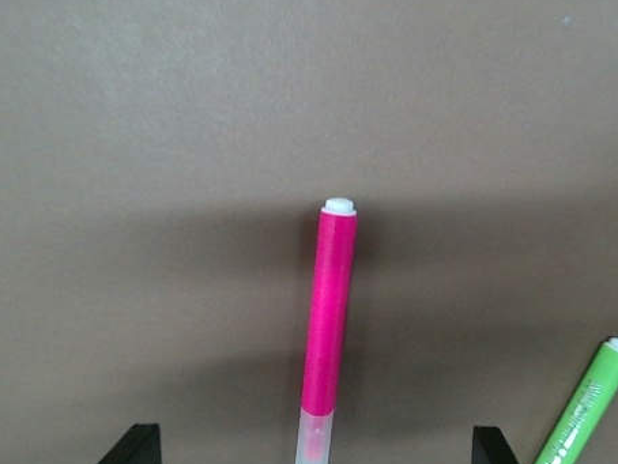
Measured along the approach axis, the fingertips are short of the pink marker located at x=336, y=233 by 6.3 cm.
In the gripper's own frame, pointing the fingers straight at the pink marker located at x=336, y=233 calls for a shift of 0.4 cm to the right and 5.9 cm up.
